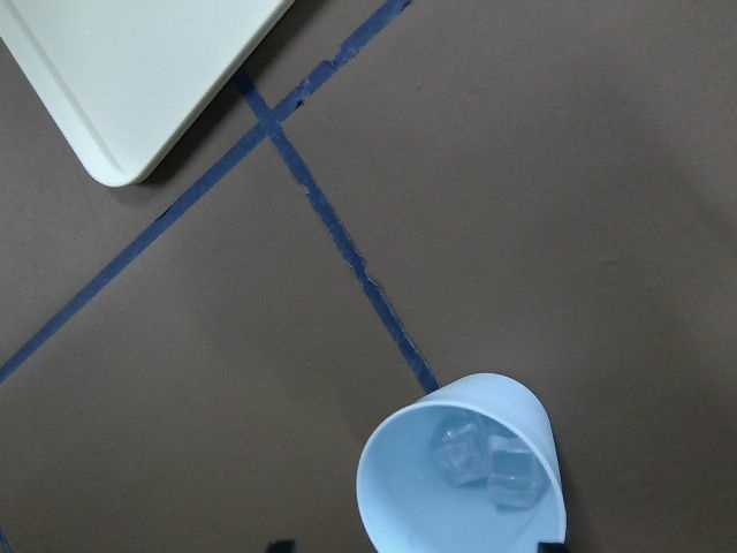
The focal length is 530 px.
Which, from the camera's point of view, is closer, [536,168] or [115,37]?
[536,168]

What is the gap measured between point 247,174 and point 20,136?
200 mm

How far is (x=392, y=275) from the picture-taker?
283 millimetres

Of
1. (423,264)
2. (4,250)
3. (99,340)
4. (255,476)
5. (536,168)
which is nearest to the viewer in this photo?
(536,168)

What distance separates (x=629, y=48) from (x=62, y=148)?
35.4 cm

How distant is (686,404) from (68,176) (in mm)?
395

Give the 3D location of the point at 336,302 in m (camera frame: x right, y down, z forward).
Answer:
(-0.018, 0.015, 0.297)

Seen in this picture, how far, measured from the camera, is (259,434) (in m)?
0.325

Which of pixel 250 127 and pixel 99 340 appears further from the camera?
pixel 99 340

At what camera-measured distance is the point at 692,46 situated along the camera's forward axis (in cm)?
22.2

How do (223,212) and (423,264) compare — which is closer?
(423,264)

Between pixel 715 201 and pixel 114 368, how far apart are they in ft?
1.198

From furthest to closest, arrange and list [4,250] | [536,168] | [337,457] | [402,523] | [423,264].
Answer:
1. [4,250]
2. [337,457]
3. [423,264]
4. [536,168]
5. [402,523]

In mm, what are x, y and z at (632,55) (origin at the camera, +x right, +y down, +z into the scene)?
(114, -95, 231)

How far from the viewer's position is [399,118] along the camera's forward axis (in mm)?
274

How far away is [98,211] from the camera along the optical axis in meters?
0.361

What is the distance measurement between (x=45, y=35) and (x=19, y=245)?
152mm

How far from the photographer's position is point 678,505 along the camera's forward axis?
0.239 m

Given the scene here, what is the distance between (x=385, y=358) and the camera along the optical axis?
0.946ft

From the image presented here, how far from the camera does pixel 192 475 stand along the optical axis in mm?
348

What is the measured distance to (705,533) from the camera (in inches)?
9.27

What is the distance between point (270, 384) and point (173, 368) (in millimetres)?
74

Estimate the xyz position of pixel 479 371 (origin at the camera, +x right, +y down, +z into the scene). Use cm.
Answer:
(5.5, 4.9, 26.9)
